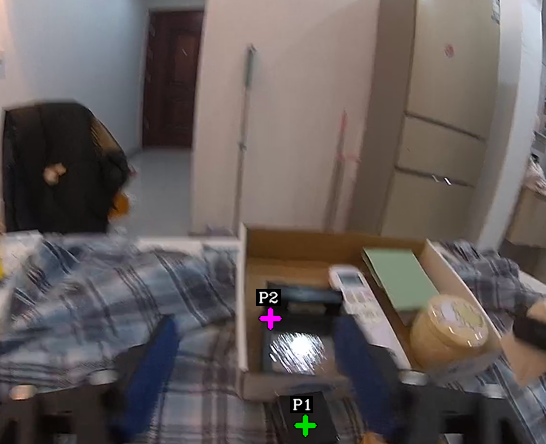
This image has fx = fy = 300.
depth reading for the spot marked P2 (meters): 0.231
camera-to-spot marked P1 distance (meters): 0.141
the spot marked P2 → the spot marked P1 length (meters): 0.101
